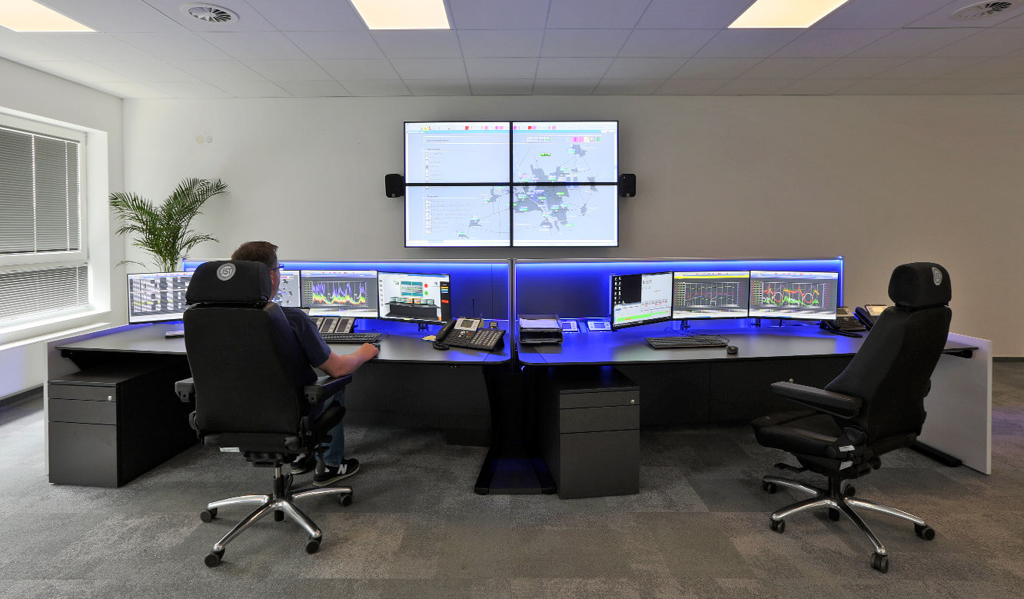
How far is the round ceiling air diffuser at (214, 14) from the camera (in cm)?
331.6
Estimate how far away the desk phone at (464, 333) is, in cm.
308.4
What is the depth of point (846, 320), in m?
3.505
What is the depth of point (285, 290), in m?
3.623
